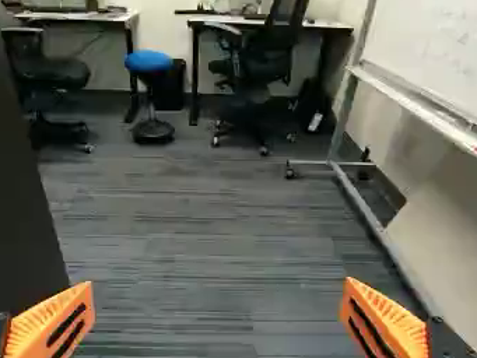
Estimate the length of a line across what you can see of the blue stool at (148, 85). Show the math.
Real size ≈ 59.6 cm
Edge pixels: (148, 50), (150, 143)
Size in the image = √((150 - 148)² + (143 - 50)²) = 93 px
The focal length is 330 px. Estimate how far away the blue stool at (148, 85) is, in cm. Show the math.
Depth = focal length · real size / size in the image = 330 · 59.6 / 93 = 211.5 cm
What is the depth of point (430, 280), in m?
1.295
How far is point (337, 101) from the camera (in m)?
2.716
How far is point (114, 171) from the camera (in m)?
2.095
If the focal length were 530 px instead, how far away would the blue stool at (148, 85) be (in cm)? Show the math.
Depth = focal length · real size / size in the image = 530 · 59.6 / 93 = 339.7 cm
